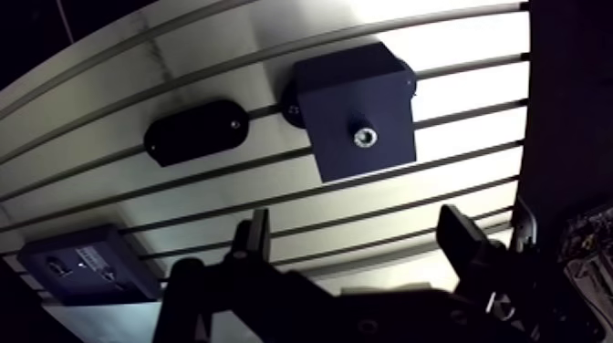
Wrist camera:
Between the spot at x=124, y=222 and the dark block at pixel x=351, y=90, how far is it? Give it in meters.
About 0.314 m.
For the log: distance between the spot at x=347, y=210 and the spot at x=297, y=196? Give it in meters.
Somewhere around 0.056 m.
What distance is the dark block at pixel x=351, y=90 from the camera at? Give it in meters.
It's about 0.219 m away.
dist the spot at x=31, y=130 to the spot at x=337, y=94? Give it in meters.
Roughly 0.329 m.
How far is the spot at x=124, y=222 beyond the spot at x=321, y=149 as seen from the camera? Give it in meters.
The spot at x=124, y=222 is farther by 0.141 m.
Q: distance between the spot at x=487, y=122 and the spot at x=321, y=149? Give it in meters.
0.191 m
